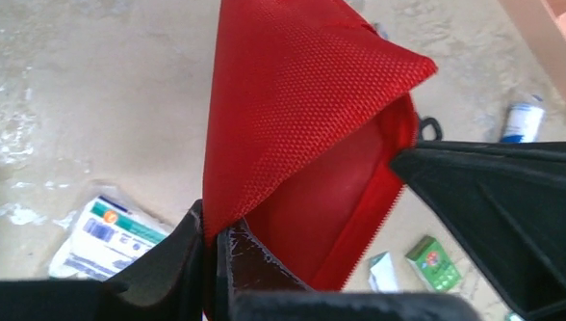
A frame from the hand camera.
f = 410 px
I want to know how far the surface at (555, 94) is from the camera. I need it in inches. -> Somewhere near 20.4 in.
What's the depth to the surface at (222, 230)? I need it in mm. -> Somewhere near 113 mm.
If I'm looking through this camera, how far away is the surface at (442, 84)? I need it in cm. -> 44.8 cm.
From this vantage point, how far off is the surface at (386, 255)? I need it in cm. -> Maybe 43.9 cm.
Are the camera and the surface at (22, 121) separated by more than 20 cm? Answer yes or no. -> Yes
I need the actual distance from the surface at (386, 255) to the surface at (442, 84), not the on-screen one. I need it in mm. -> About 187 mm.
